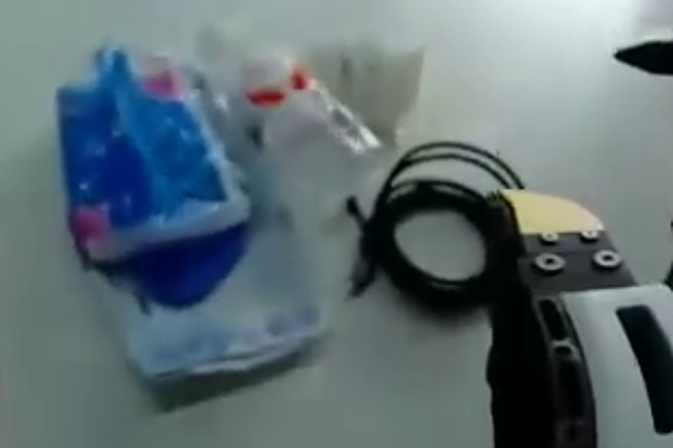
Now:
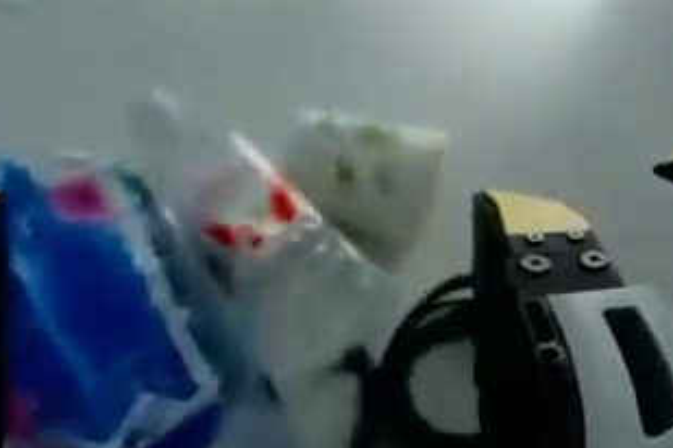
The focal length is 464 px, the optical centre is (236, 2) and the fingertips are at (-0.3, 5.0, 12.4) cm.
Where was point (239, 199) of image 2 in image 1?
[270, 78]
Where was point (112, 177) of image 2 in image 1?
[183, 73]
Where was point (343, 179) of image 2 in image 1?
[345, 71]
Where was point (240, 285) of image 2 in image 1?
[268, 142]
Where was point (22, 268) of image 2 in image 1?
[117, 117]
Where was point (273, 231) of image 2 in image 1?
[292, 94]
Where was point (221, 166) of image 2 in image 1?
[259, 59]
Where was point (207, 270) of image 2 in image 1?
[246, 135]
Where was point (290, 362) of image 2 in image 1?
[303, 203]
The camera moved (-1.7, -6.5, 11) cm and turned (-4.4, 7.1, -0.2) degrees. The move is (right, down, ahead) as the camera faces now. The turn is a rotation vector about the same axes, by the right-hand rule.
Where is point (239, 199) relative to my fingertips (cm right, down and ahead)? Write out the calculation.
Same point in image 1: (270, 78)
Lens distortion: too large to triangulate
Depth by eye ≈ 19.6 cm
Right of the camera ≈ 0.1 cm
Down from the camera ≈ 8.9 cm
From the fingertips = (right, down, depth) - fingertips = (0.1, 8.9, 19.6) - (-0.3, 5.0, 12.4) = (0.4, 3.9, 7.2) cm
If I closed now, would that point be between the fingertips? no
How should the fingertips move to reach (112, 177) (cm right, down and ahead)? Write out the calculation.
Same point in image 1: (183, 73)
Lens distortion: too large to triangulate
Depth by eye ≈ 22.0 cm
Right of the camera ≈ -6.4 cm
Down from the camera ≈ 9.0 cm
From the fingertips = (right, down, depth) - fingertips = (-6.4, 9.0, 22.0) - (-0.3, 5.0, 12.4) = (-6.1, 4.0, 9.6) cm
If I closed now, would that point be between the fingertips? no
